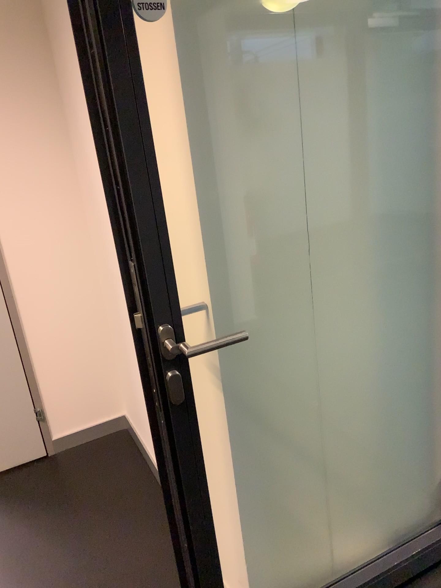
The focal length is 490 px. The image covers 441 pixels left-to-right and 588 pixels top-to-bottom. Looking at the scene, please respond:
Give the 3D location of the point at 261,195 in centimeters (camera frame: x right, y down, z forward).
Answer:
(10, -21, 112)

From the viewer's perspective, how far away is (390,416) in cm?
147

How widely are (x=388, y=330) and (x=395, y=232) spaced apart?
281mm

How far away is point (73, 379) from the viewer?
249 cm

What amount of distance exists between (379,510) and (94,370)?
5.03ft

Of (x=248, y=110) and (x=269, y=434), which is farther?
(x=269, y=434)

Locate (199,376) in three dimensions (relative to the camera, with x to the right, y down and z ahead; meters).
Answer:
(-0.05, 0.21, 1.17)

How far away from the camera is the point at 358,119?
3.87 ft

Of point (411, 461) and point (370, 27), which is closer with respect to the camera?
point (370, 27)

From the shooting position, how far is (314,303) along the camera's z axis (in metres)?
1.25

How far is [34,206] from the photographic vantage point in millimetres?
2211

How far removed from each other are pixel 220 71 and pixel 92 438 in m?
2.10

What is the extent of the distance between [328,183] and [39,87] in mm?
1526

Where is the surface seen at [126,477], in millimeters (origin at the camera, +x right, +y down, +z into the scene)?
(-425, 868, 2229)

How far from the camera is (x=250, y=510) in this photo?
1311 millimetres

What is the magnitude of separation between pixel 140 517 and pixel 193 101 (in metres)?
1.65

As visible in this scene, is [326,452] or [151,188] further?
[326,452]

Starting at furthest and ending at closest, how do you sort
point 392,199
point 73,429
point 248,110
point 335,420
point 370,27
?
point 73,429, point 335,420, point 392,199, point 370,27, point 248,110

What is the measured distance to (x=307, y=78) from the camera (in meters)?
1.10

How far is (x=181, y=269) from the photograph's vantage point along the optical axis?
1.19 meters

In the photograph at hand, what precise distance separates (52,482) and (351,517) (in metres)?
1.43

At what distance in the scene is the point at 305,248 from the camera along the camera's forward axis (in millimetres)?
1201

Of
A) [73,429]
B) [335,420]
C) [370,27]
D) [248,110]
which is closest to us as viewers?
[248,110]
